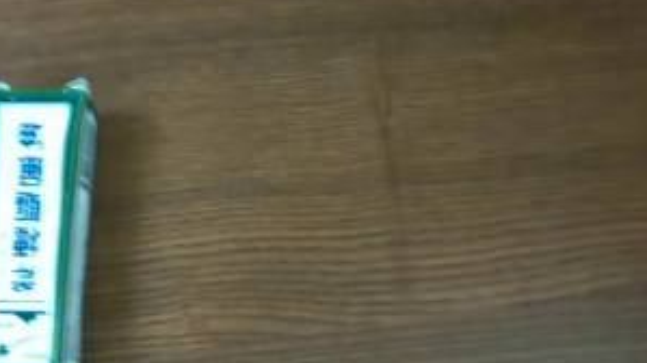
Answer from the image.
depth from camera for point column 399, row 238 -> 246 millimetres
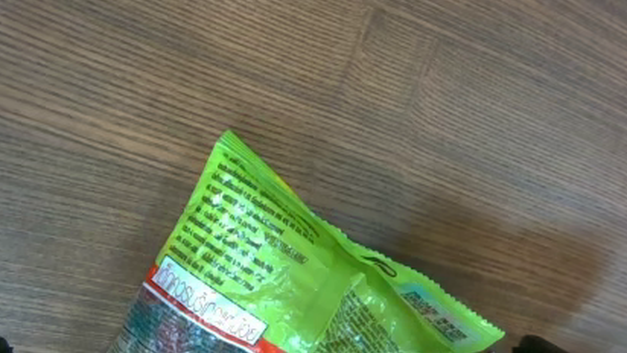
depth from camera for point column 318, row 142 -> 227 millimetres
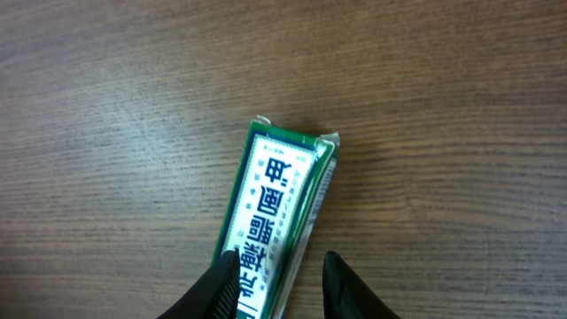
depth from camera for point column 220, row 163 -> 137 millimetres
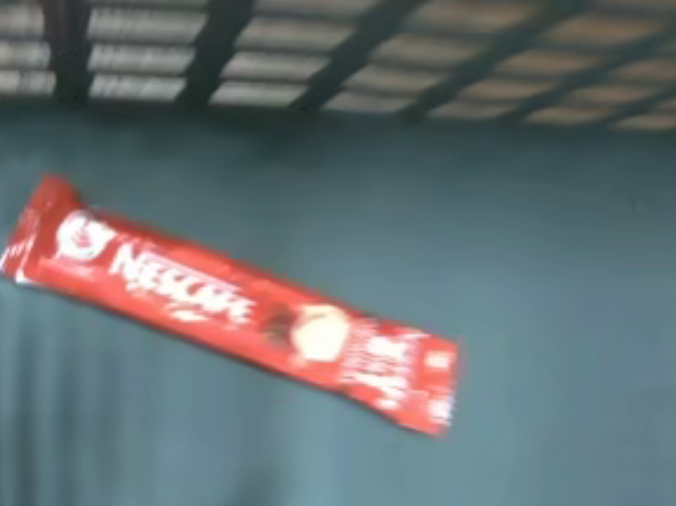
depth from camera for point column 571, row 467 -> 295 millimetres
